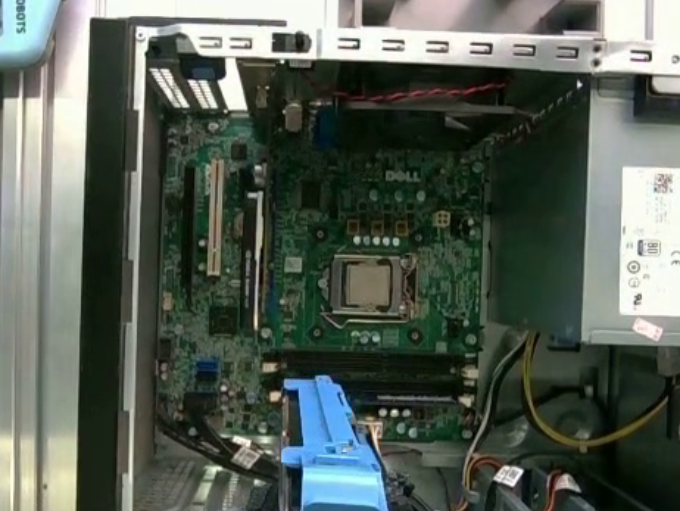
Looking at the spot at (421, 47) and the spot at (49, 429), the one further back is the spot at (49, 429).
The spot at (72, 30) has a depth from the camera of 449 millimeters.
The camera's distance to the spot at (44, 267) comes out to 440 millimeters.
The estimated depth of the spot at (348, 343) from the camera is 443 millimeters.
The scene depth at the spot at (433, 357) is 445 millimeters.
